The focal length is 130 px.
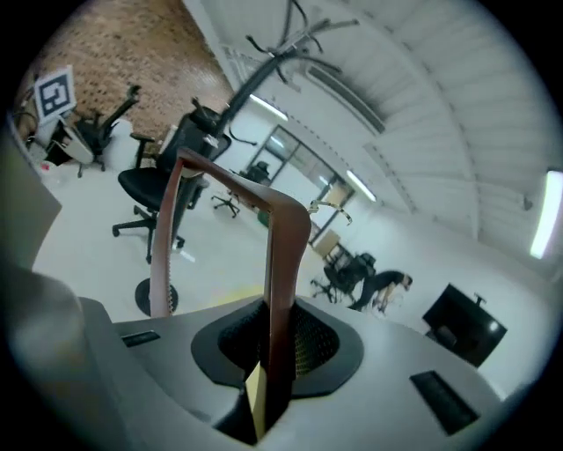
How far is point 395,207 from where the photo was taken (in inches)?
130.92

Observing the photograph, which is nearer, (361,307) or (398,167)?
(361,307)

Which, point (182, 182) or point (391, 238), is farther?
point (391, 238)

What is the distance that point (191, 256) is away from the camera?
1188 millimetres

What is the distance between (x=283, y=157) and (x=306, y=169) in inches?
33.21

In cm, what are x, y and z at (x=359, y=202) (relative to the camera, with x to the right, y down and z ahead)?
(266.7, -76.2, 413.0)

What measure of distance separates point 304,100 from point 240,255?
10.864 ft

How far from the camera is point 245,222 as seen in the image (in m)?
2.821

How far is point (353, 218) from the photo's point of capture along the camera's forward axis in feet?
13.816

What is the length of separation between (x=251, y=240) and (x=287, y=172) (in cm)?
279.0

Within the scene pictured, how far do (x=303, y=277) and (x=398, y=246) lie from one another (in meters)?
2.534

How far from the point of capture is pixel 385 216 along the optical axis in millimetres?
3477

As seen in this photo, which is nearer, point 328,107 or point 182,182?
point 182,182

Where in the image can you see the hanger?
(282, 256)

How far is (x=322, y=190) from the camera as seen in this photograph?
14.142ft

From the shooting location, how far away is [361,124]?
174.2 centimetres

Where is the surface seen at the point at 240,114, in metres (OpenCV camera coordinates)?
(-1.245, -3.372, 3.329)

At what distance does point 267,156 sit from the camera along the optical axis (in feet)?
13.154
